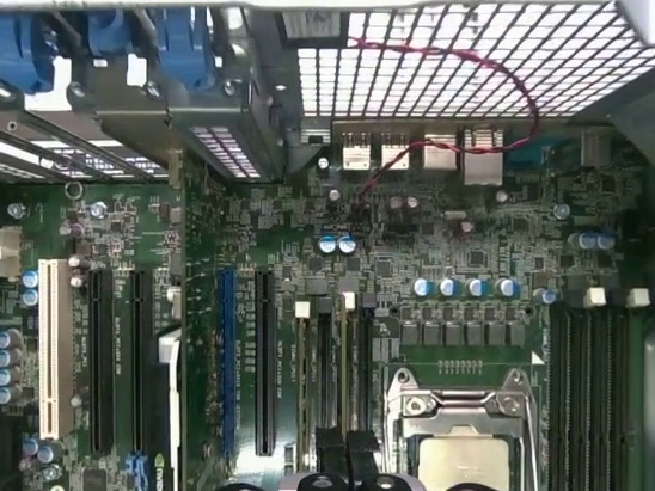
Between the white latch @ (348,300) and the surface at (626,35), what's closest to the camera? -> surface at (626,35)
